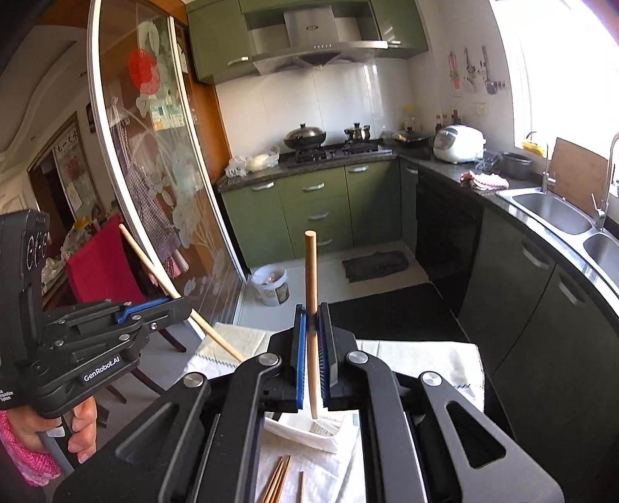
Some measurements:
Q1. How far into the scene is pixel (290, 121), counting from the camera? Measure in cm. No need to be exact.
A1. Somewhere near 178cm.

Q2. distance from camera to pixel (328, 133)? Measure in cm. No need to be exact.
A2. About 185cm.

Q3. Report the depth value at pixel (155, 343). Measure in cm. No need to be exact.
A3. 145cm, roughly.

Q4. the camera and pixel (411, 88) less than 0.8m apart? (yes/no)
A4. no

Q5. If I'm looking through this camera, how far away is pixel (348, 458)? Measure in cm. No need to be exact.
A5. About 26cm.

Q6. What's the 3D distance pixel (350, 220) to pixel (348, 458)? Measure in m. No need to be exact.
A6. Estimated: 1.60m.

